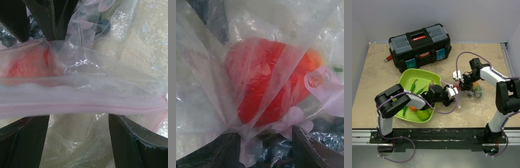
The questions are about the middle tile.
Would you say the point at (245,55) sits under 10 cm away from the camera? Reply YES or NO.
NO

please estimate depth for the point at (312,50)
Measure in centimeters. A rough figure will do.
It's about 17 cm away.

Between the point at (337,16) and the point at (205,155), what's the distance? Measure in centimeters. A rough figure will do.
I'd say 15 cm.

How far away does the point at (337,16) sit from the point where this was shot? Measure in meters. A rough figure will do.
0.18 m or so.

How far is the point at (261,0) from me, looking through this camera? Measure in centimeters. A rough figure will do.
Looks like 18 cm.

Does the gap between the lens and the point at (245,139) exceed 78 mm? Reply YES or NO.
YES

